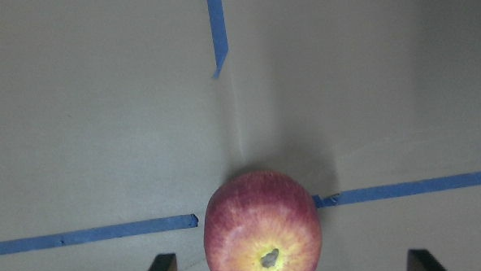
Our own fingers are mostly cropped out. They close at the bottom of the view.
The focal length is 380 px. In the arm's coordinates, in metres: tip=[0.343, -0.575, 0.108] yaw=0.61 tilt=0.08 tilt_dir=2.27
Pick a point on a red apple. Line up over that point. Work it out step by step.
Red apple: pixel (262, 229)
Spot straight below the gripper: (283, 223)
Gap right in the image ≈ -0.013 m
Gap up in the image ≈ -0.002 m
Image right, in the arm's axes = (cos(yaw), sin(yaw)) = (cos(0.61), sin(0.61)) = (0.820, 0.573)
Image up, in the arm's axes = (-sin(yaw), cos(yaw)) = (-0.573, 0.820)
Move = gap right * image right + gap up * image up = -0.013 * (0.820, 0.573) + (-0.002) * (-0.573, 0.820) = (-0.010, -0.009) m
Target = tip + move = (0.343, -0.575) + (-0.010, -0.009) = (0.333, -0.584) m
Length of the move = sqrt((-0.010)^2 + (-0.009)^2) = 0.013 m
Lined up already (within 0.02 m)? 0.013 < 0.02, so yes
